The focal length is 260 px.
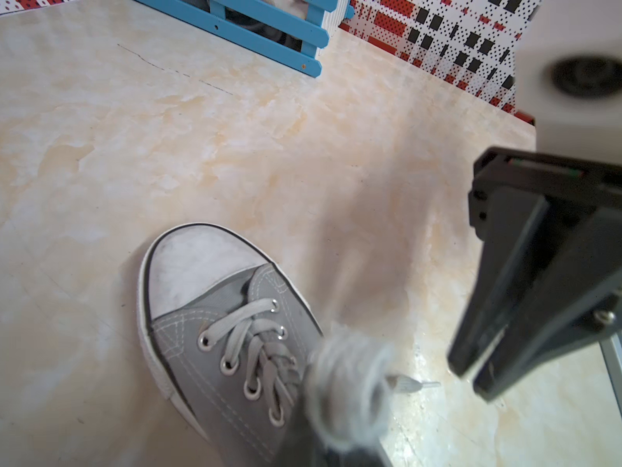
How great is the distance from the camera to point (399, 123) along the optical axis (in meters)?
0.381

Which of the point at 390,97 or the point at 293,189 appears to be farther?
the point at 390,97

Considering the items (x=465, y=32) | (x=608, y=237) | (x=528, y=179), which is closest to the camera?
(x=608, y=237)

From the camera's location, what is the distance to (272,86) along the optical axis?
35.2cm

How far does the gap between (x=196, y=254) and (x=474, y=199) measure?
16.6cm

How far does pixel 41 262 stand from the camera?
17.6 centimetres

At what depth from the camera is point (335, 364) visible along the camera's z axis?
3.29 inches

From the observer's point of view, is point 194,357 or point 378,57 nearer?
point 194,357

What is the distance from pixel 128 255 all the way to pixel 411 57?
656 mm

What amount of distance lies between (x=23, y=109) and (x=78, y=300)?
188mm

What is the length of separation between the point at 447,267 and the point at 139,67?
1.294 ft

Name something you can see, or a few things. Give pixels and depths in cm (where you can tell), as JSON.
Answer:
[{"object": "white toe cap", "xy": [193, 267], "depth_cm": 15.8}, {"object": "lace", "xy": [346, 375]}]

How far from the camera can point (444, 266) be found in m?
0.253

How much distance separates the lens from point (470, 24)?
0.506 m

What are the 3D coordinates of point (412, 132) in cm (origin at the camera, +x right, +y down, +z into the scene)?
(15.0, -14.0, 37.8)

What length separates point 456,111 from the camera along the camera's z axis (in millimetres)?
454

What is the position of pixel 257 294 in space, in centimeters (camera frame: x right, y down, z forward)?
(-3.1, 3.3, 15.6)

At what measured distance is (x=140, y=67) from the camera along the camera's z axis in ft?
1.008
